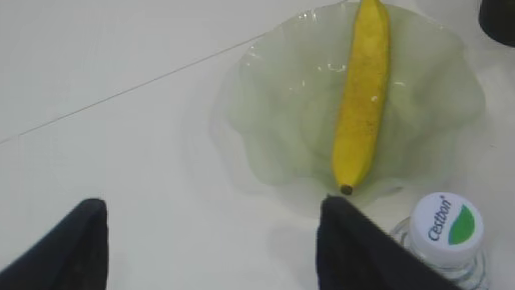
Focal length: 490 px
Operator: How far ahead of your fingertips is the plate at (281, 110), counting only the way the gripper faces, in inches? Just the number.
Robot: 14.4
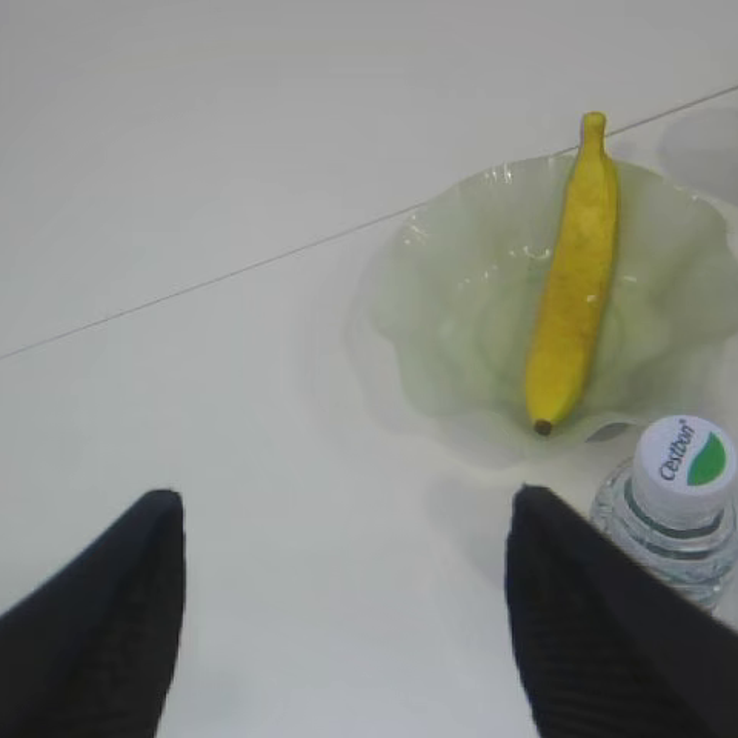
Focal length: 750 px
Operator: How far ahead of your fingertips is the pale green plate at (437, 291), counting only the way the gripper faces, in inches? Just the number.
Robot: 15.6
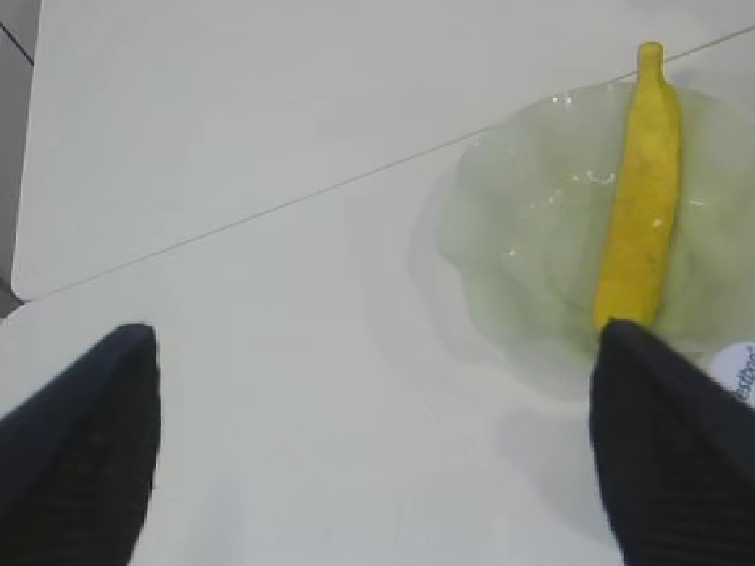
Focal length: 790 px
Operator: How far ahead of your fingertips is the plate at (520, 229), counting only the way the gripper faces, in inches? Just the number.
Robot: 15.7
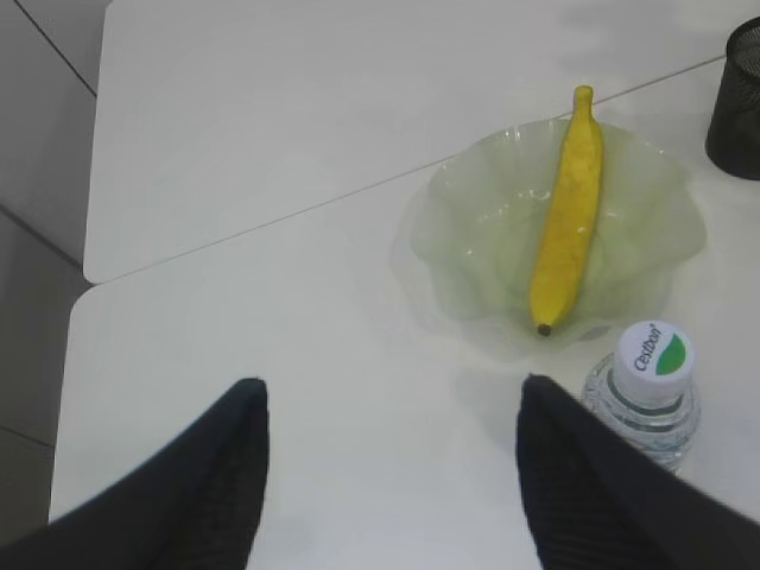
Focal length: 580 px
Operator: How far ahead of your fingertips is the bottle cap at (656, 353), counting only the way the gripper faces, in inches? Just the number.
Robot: 5.0
